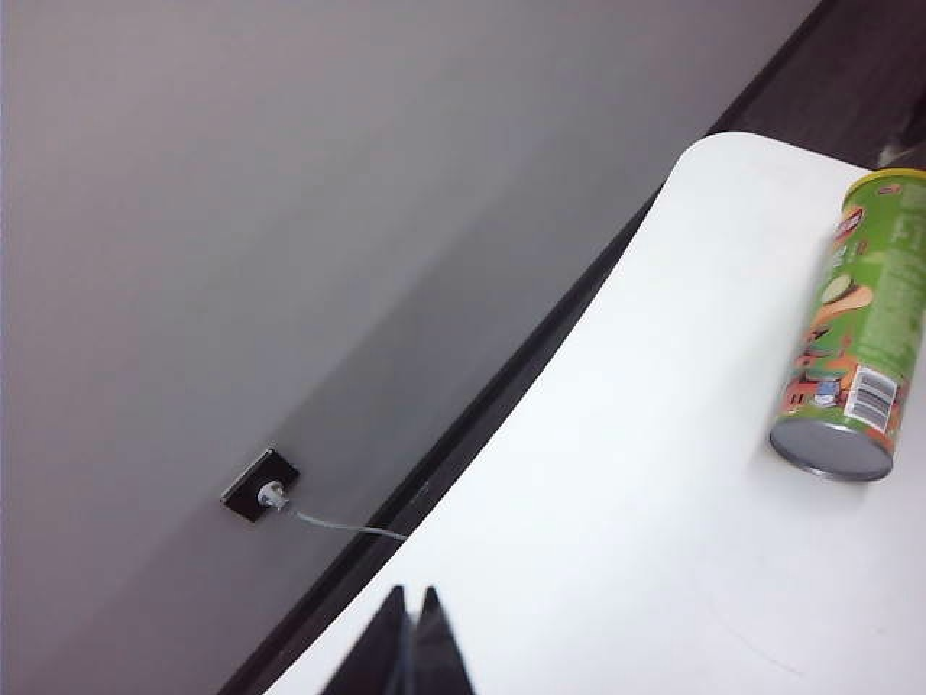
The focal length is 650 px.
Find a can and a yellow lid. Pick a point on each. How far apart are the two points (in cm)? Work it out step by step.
Can: at (841, 411), depth ≈ 37.3 cm
Yellow lid: at (899, 170), depth ≈ 44.9 cm
Offset in the image plane ≈ 17.8 cm
Depth offset = 44.9 - 37.3 = 7.6 cm
Straight-line distance = √(offset in the image plane² + depth offset²) = √(17.8² + 7.6²) = 19.4 cm
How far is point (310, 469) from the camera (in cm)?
92.8
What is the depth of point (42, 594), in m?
0.688
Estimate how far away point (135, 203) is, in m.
0.571
